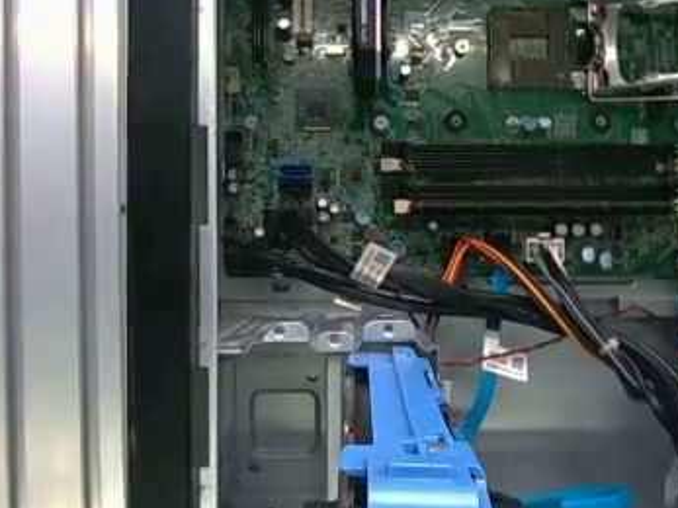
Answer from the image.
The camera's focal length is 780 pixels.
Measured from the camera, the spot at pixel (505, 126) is 400 mm away.
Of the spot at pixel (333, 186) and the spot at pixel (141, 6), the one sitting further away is the spot at pixel (333, 186).
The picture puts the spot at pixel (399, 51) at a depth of 400 mm.
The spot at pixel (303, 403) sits 414 mm from the camera.
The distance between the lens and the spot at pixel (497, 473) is 416 mm.
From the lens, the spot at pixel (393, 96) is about 400 mm away.
